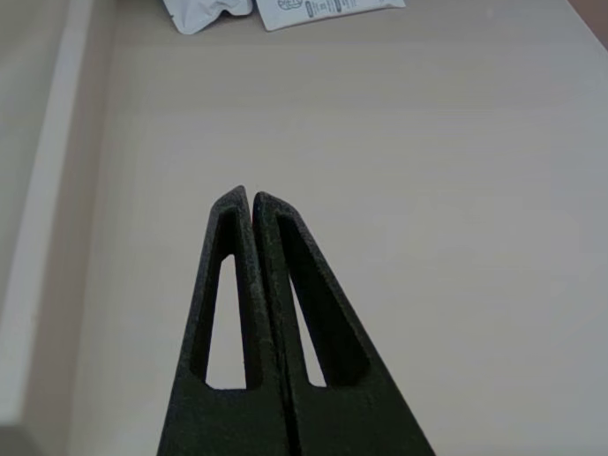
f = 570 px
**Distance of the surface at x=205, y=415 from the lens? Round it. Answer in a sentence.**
The camera is 7 cm from the surface at x=205, y=415.

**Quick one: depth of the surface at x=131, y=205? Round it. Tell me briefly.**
Somewhere near 31 cm.

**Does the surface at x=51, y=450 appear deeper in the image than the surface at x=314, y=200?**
no

